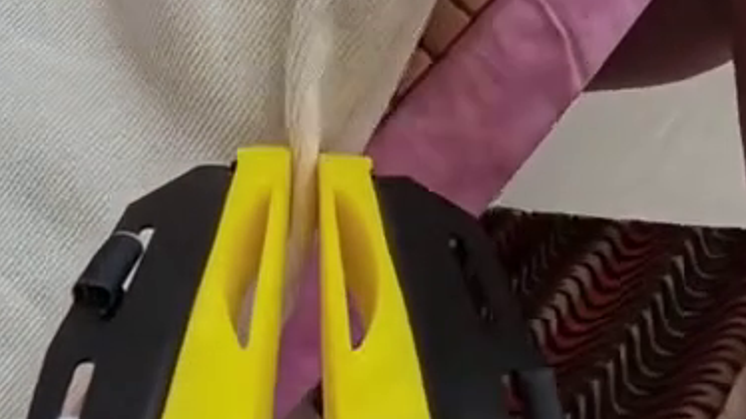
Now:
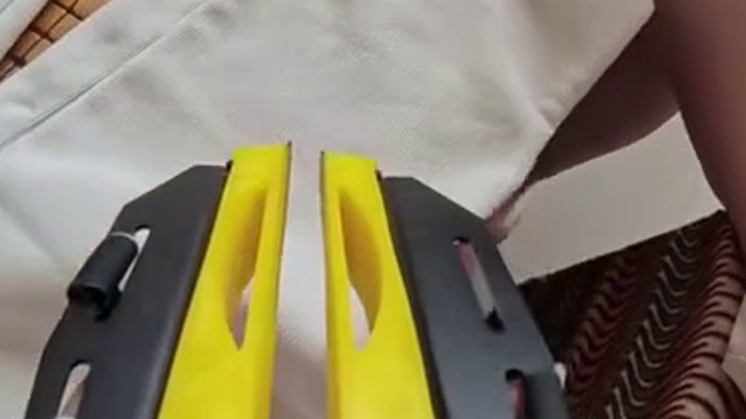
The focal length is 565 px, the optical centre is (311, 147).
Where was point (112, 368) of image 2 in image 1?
on the gripper
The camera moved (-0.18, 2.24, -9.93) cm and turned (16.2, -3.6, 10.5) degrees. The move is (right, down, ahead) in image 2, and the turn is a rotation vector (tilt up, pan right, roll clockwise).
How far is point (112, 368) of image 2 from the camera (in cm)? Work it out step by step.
Match in image 1: it moves with the camera, so can't triangulate
Estimated depth ≈ 7.2 cm
